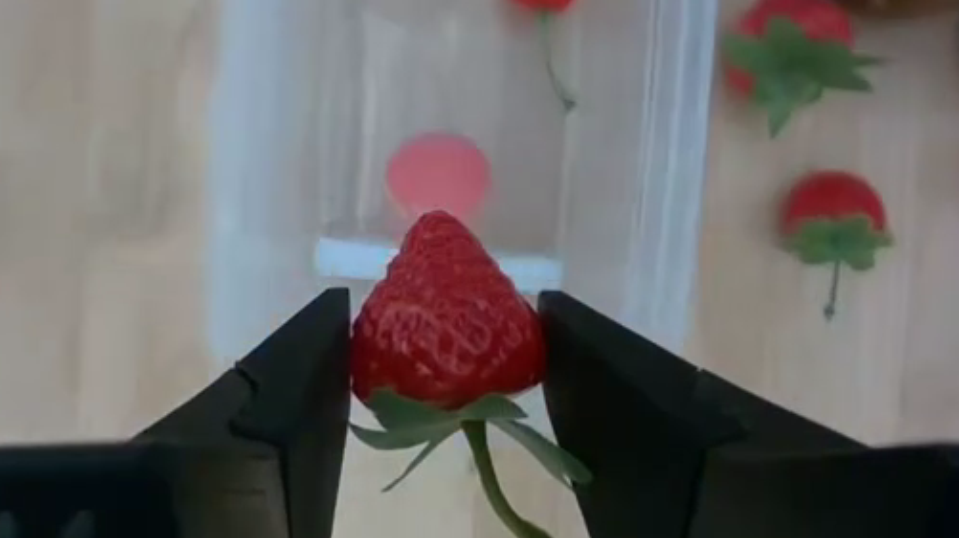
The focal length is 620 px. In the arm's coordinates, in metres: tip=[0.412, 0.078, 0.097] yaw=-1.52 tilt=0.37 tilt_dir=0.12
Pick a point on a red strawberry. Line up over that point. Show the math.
Red strawberry: pixel (445, 322)
Going straight down, the gripper lands at: (454, 324)
Offset right in the image ≈ -0.003 m
Offset up in the image ≈ 0.004 m
Image right, in the arm's axes = (cos(yaw), sin(yaw)) = (cos(-1.52), sin(-1.52)) = (0.051, -0.999)
Image up, in the arm's axes = (-sin(yaw), cos(yaw)) = (0.999, 0.051)
Move = offset right × image right + offset up × image up = -0.003 × (0.051, -0.999) + 0.004 × (0.999, 0.051) = (0.004, 0.003) m
New position = tip + move = (0.412, 0.078) + (0.004, 0.003) = (0.416, 0.081) m
Distance to move = √(0.004² + 0.003²) = 0.005 m
Lined up before the move (within 0.02 m)? 0.005 < 0.02, so yes
